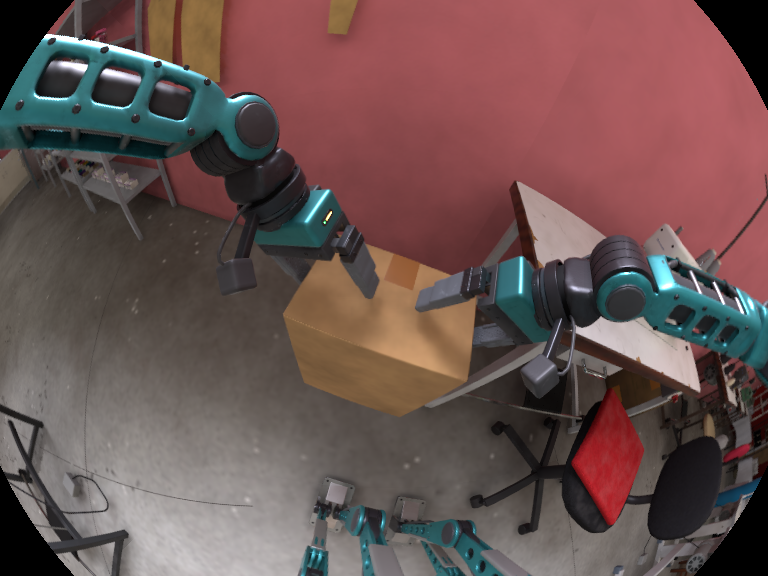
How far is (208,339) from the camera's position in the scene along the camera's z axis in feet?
2.968

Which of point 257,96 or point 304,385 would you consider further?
point 304,385

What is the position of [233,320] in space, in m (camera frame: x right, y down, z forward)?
(-0.664, 0.143, 0.984)

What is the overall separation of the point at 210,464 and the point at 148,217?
1.596 metres

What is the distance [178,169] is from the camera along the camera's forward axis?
1051 mm

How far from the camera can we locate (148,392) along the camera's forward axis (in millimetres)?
686

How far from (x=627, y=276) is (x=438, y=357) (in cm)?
22.1

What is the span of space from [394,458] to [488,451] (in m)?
0.423

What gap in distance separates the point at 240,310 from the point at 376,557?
106.4cm

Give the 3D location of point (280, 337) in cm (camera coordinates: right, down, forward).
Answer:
(-43.5, 20.8, 99.9)

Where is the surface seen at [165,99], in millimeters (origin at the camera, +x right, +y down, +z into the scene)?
(-132, -114, 82)

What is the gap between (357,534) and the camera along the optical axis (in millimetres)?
315

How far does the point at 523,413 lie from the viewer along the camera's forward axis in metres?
1.009

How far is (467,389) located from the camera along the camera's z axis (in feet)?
2.275

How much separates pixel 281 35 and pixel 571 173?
1.069 meters

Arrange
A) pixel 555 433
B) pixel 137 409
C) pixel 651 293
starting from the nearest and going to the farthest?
1. pixel 651 293
2. pixel 137 409
3. pixel 555 433

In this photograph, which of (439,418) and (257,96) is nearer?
(257,96)

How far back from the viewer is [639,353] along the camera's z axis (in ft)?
1.177

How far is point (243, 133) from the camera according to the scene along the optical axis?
13.3 cm

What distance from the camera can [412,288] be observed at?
0.346 metres

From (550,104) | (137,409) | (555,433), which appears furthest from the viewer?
(555,433)

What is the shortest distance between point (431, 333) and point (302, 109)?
0.875m

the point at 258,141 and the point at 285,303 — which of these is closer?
the point at 258,141
